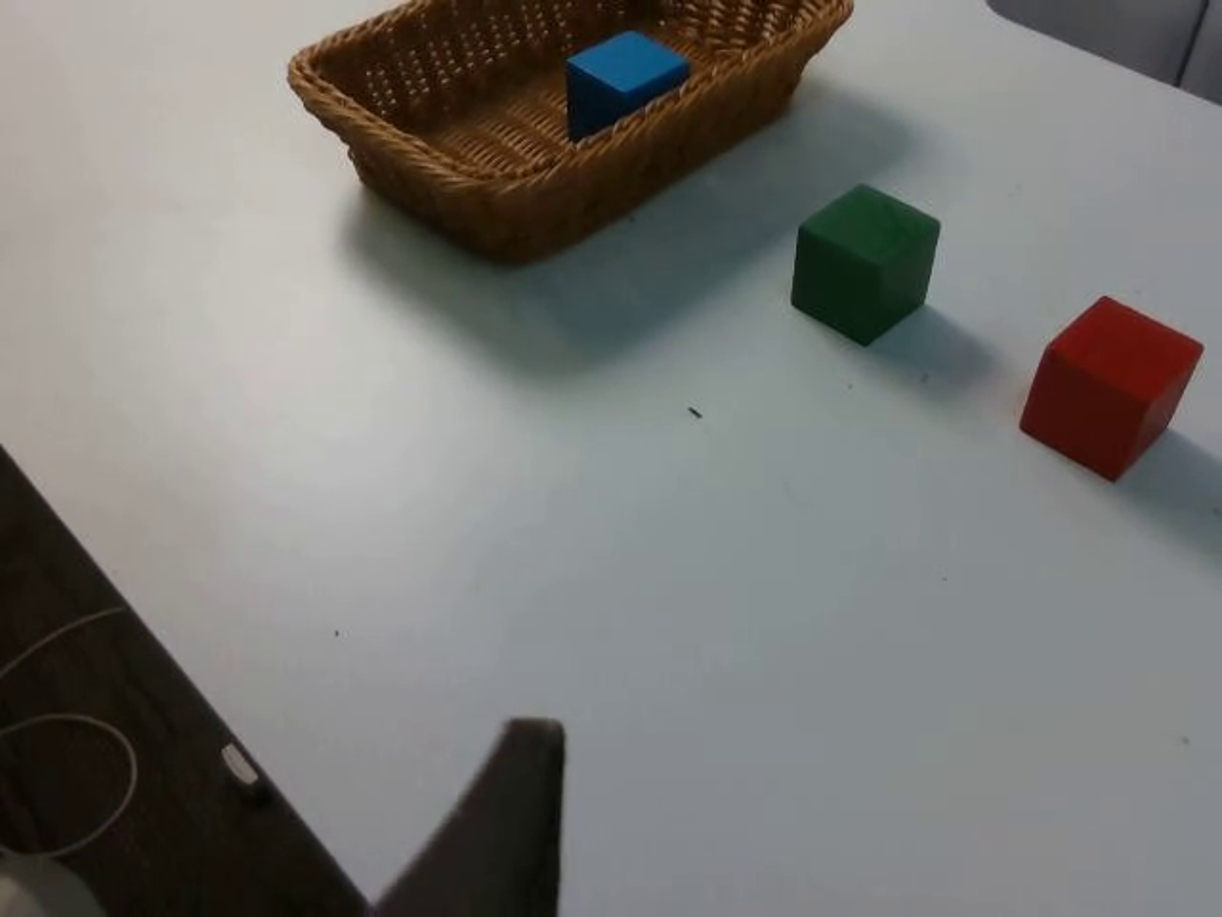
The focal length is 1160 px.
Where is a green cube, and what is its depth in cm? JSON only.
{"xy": [863, 268], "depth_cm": 55.1}
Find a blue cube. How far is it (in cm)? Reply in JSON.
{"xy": [625, 71], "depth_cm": 63.9}
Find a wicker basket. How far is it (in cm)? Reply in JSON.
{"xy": [440, 90], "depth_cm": 71.2}
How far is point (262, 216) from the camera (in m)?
0.667
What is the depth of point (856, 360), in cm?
57.6
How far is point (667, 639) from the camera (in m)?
0.469
